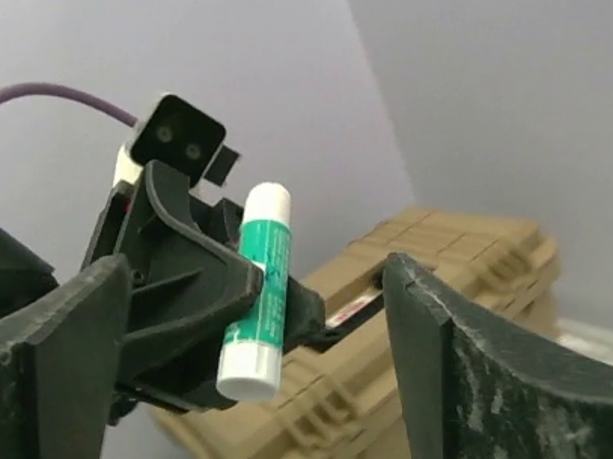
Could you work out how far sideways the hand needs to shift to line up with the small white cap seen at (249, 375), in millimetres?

Left 3 millimetres.

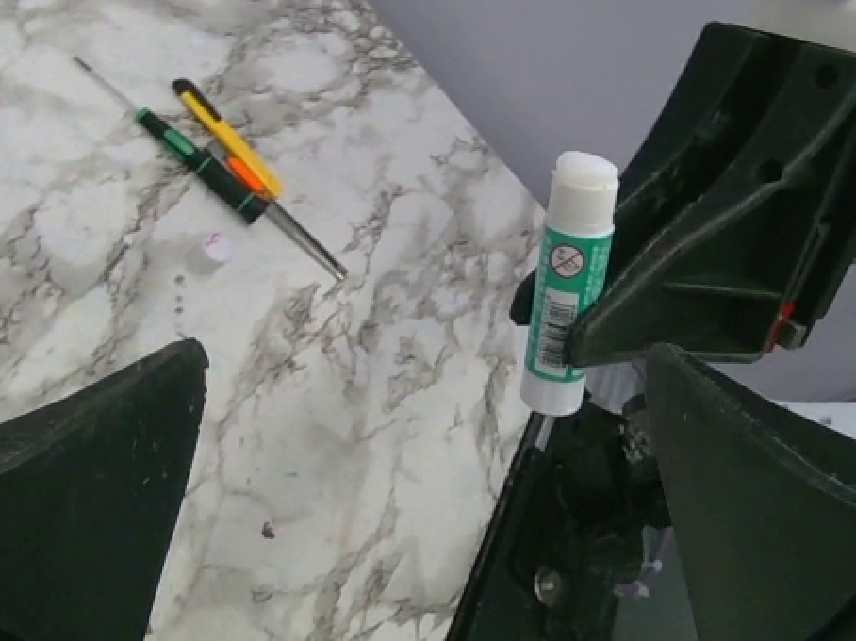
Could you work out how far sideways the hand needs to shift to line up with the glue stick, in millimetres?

Right 39 millimetres.

